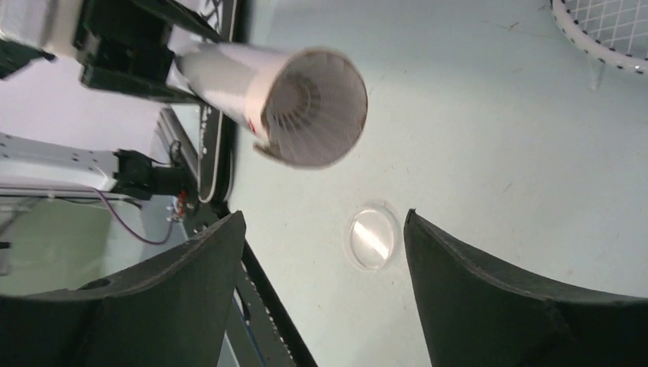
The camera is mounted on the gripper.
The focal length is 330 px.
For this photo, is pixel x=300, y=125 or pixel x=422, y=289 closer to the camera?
pixel x=422, y=289
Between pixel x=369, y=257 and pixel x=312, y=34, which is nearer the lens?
pixel x=369, y=257
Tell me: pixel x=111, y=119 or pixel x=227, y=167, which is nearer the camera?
pixel x=227, y=167
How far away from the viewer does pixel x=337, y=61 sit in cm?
17.9
